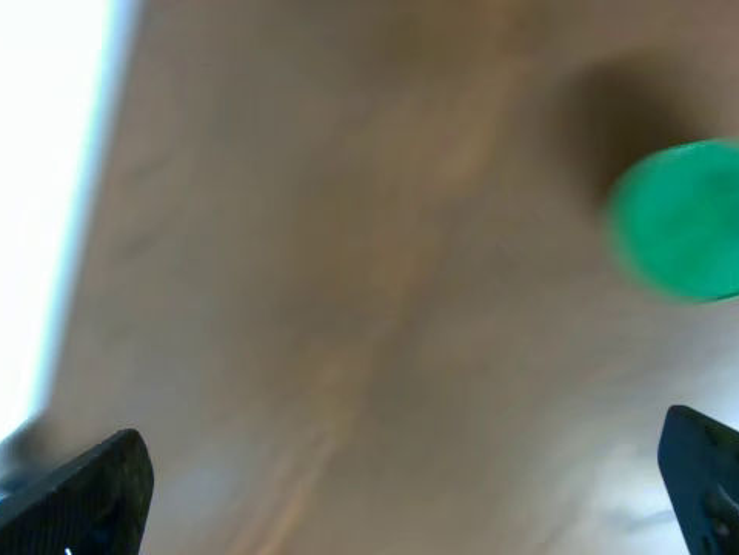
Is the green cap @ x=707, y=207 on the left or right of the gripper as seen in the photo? Right
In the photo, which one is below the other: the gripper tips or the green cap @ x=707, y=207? The gripper tips
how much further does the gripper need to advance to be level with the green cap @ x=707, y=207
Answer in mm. 118 mm
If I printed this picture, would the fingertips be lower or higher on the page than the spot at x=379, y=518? Higher
